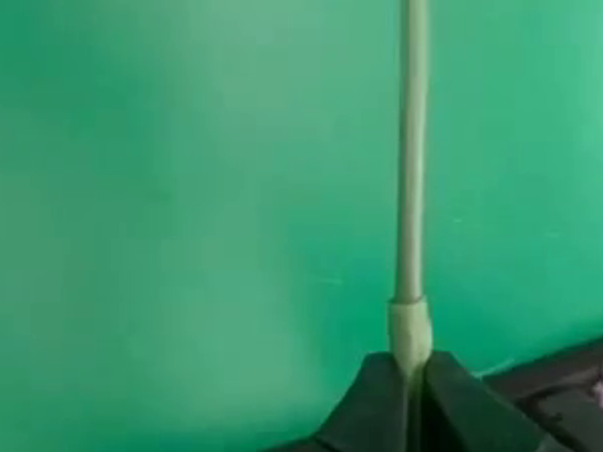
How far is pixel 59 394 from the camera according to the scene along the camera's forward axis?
0.629 feet

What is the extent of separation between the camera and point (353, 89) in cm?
19.5

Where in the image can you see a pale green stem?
(410, 138)

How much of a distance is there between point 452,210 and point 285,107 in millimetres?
75

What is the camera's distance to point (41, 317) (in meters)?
0.182

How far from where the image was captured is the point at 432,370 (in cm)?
9.3

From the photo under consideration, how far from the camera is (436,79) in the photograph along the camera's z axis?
8.05 inches

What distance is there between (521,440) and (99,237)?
0.453 ft

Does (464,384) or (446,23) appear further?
(446,23)

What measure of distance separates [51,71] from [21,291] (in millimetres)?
58

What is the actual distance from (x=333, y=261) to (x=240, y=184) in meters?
0.043

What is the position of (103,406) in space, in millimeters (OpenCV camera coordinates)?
(-60, 55, 199)

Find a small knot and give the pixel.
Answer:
[410, 327]

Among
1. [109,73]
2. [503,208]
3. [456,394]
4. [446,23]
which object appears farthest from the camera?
[503,208]

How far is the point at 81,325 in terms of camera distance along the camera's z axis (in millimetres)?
187

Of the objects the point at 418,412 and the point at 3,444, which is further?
the point at 3,444

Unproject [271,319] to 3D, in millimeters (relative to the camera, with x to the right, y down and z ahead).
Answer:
(-10, 31, 213)

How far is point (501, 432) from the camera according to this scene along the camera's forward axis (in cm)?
7.1

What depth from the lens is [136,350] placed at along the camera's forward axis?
7.76 inches
